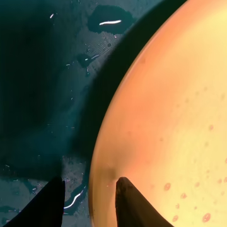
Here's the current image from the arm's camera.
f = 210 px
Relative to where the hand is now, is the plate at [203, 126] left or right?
right
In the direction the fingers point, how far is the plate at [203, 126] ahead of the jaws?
0.020 m
